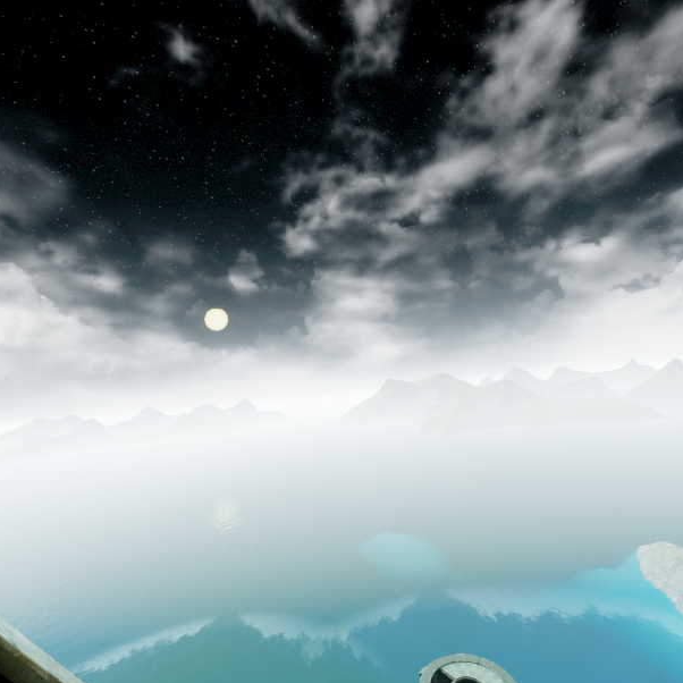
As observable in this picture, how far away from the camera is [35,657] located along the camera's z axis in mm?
3489

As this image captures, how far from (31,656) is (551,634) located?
3223 inches

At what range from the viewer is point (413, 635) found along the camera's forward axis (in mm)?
67703

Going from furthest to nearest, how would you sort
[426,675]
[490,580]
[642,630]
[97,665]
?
[490,580], [97,665], [642,630], [426,675]

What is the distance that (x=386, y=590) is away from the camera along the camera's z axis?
77460 mm

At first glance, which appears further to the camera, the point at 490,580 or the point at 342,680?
the point at 490,580

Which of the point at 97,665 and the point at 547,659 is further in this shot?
the point at 97,665

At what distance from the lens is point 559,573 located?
76.4 m

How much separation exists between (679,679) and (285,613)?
2623 inches

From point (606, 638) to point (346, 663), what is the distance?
4200 centimetres

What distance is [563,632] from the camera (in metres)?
59.3

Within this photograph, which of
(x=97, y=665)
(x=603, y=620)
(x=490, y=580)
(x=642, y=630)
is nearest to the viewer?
(x=642, y=630)

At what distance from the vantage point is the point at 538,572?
77.9 metres

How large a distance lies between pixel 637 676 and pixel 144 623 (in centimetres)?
8773

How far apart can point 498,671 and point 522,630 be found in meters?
46.5

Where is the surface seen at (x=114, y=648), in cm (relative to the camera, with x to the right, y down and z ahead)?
(-4505, 6107, 7108)

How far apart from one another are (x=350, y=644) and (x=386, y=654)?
6.81 metres

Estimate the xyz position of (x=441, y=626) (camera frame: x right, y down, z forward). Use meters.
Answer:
(19.04, 54.44, 68.36)

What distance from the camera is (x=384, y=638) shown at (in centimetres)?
6811

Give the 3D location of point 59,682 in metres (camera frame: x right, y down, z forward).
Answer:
(-2.72, 3.30, 3.45)

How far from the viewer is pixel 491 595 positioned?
70.6 metres

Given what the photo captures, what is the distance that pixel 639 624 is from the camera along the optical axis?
55.7 m

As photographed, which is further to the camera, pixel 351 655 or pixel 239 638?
pixel 239 638
